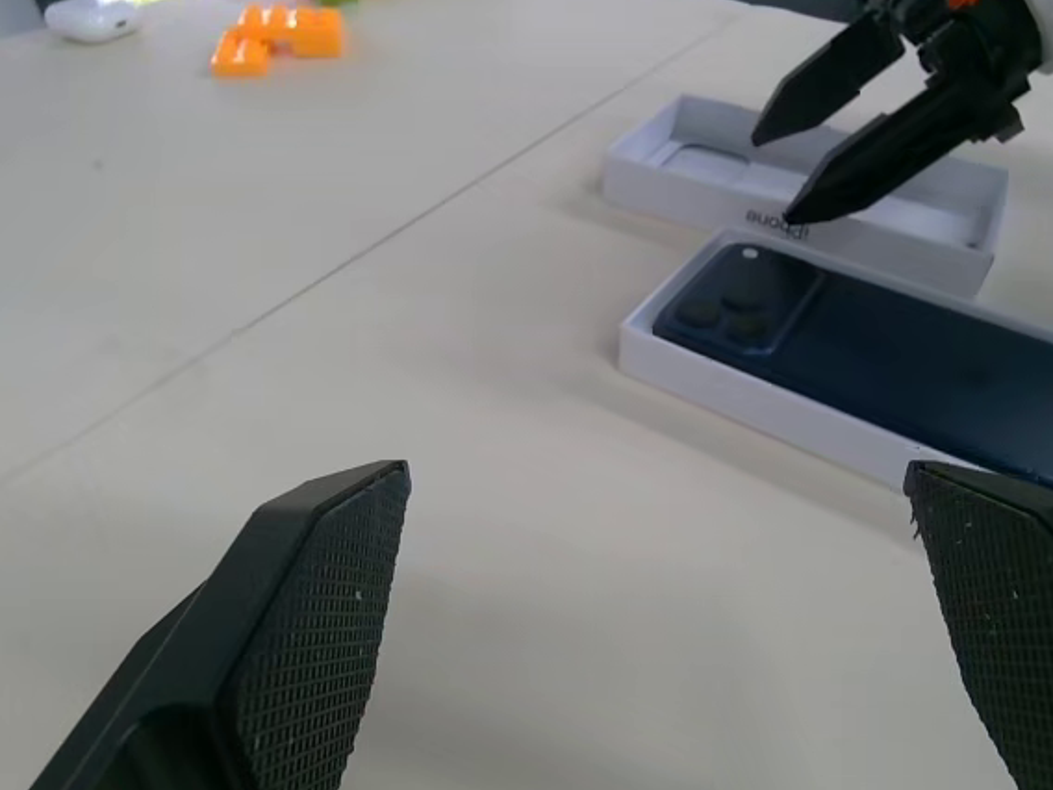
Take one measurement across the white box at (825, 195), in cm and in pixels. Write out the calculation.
True size ≈ 18.0 cm
Endpoints: (614, 145), (998, 237)
Apparent size = √((998 - 614)² + (237 - 145)²) = 395 px
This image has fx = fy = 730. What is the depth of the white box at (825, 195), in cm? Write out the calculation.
Distance from the camera = focal length × true size / apparent size = 730 × 18.0 / 395 = 33.3 cm
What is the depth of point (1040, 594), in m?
0.072
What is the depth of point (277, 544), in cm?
7.0
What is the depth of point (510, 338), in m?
0.270
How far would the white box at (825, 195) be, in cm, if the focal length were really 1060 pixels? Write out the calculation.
Distance from the camera = focal length × true size / apparent size = 1060 × 18.0 / 395 = 48.3 cm
